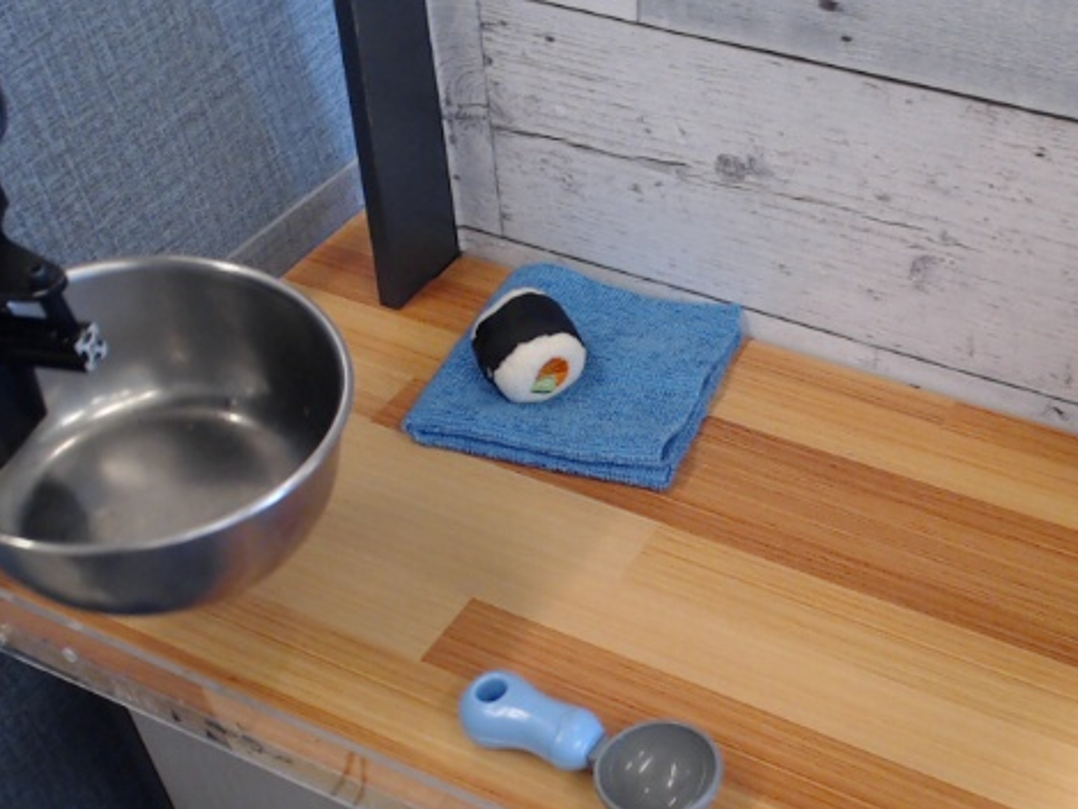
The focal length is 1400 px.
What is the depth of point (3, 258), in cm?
37.3
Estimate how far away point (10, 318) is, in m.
0.385
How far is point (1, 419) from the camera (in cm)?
40.9
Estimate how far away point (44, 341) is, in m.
0.377
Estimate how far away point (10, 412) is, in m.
0.412
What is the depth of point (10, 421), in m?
0.413
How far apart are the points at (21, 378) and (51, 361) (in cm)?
3.9
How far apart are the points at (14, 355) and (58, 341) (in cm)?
1.8
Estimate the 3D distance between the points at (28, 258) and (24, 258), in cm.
0.1
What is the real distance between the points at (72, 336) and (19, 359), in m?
0.020
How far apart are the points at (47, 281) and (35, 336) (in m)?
0.021
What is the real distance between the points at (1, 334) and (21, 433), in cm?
4.6
